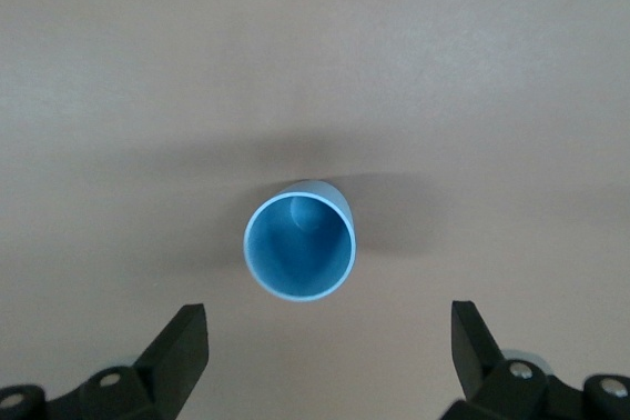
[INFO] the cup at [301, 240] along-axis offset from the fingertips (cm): 22.1
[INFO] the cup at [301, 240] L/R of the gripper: left
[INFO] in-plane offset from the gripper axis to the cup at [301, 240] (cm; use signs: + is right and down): -3.8, 4.3
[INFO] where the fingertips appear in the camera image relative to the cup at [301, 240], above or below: below
